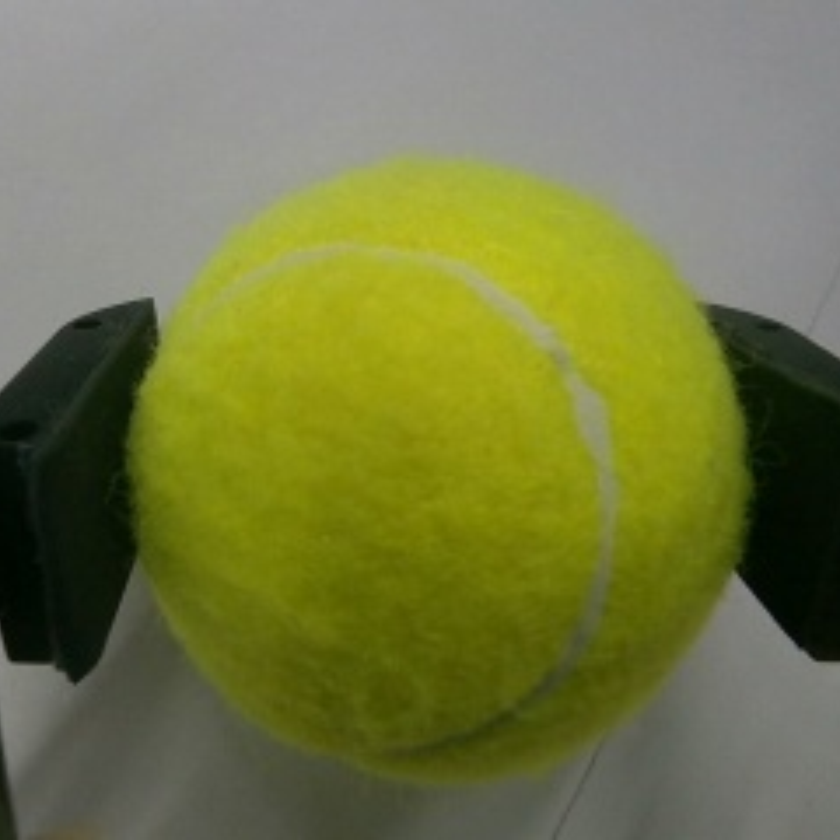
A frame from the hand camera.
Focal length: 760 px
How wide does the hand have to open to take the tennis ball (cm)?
5.0
